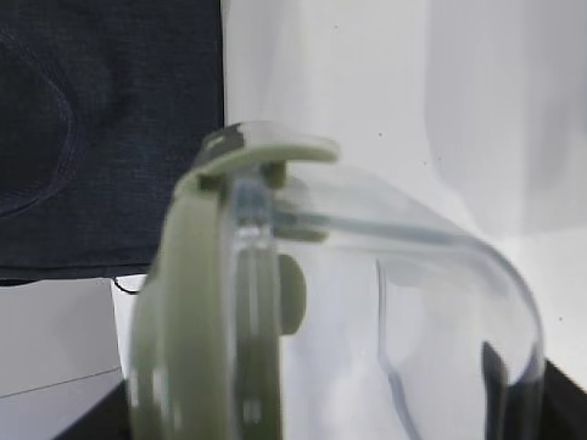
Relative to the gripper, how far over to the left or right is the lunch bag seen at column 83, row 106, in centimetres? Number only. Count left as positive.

16.4

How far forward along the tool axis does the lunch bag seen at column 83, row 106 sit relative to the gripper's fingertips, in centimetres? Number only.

29.8

